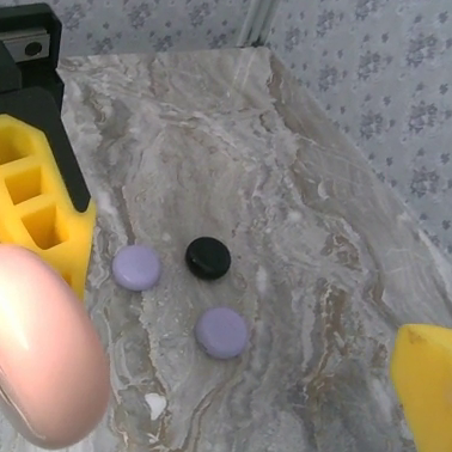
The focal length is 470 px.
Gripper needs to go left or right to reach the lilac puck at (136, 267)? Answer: Left.
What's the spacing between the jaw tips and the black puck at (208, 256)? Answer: 41.1 cm.
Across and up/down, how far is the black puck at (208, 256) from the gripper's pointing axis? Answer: Right by 5.5 cm / down by 21.9 cm.
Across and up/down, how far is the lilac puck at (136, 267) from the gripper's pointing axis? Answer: Left by 2.0 cm / down by 21.5 cm.
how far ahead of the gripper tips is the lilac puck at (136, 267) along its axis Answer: 32.0 cm.
